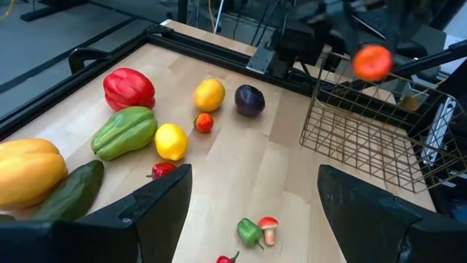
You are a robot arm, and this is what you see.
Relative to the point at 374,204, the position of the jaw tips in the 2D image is higher.
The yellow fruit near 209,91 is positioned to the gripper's left.
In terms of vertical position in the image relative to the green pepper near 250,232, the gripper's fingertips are further up.
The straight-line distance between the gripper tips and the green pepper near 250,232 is 0.23 metres.
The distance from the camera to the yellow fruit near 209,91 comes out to 0.47 metres.
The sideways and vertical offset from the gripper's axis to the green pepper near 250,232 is 0.01 metres right and 0.17 metres down.
